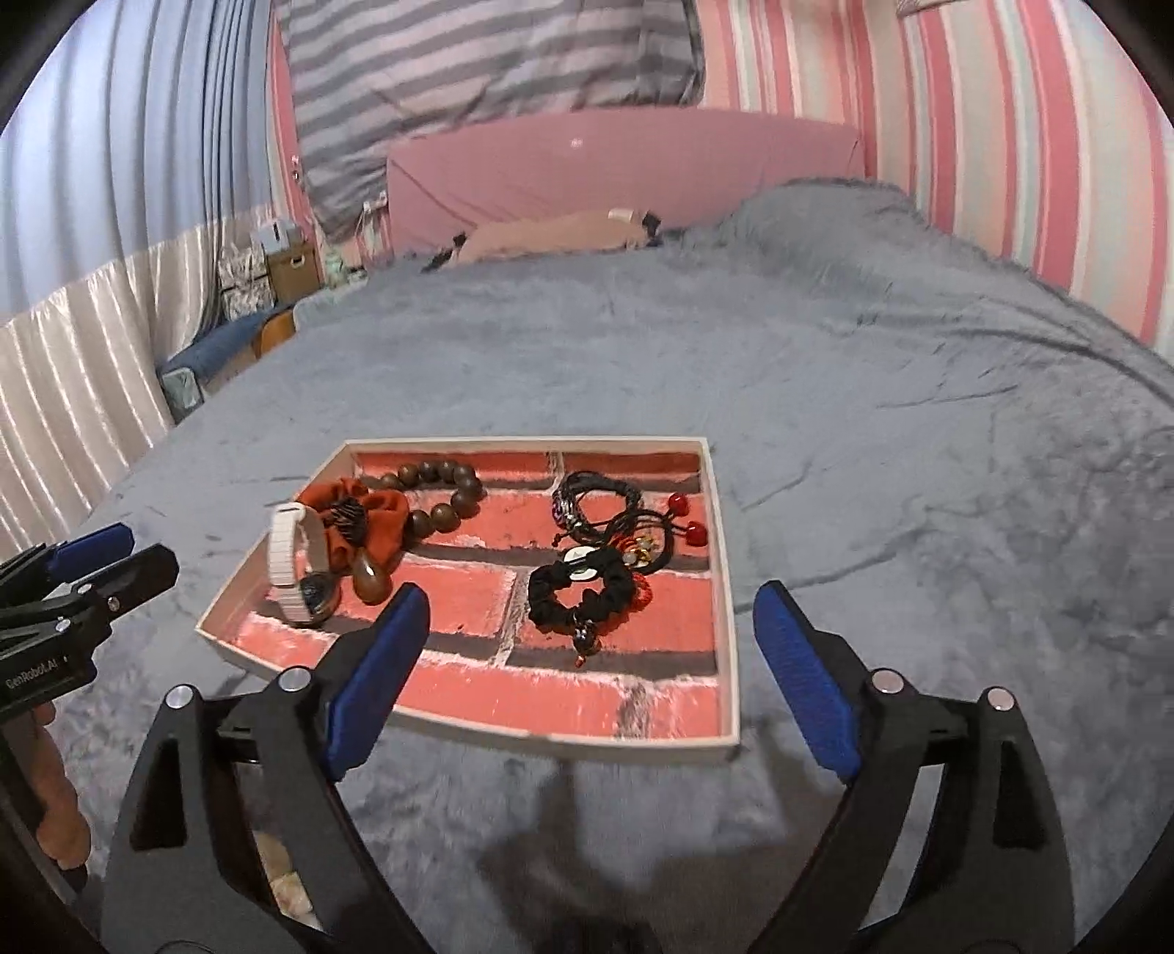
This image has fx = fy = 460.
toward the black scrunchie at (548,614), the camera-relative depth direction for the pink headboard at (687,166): closer
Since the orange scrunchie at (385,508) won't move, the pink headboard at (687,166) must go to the left in the image to meet it.
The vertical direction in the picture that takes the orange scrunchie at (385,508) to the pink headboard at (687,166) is up.
